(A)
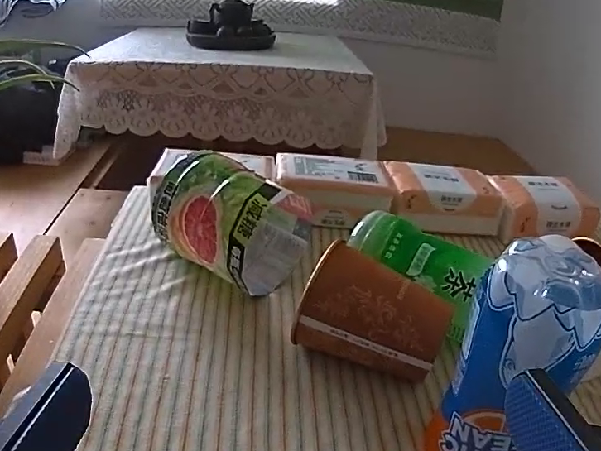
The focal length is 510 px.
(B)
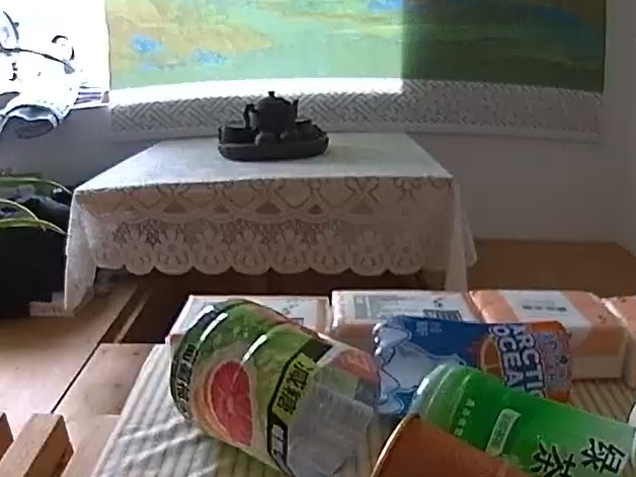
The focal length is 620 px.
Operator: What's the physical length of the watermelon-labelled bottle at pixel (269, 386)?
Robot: around 125 mm
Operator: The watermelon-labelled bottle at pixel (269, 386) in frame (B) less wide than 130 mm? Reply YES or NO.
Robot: YES
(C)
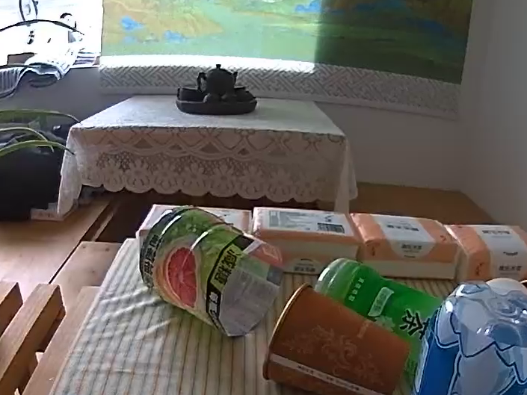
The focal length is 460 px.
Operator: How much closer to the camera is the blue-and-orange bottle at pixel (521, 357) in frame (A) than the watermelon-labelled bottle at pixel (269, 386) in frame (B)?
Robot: 128 mm
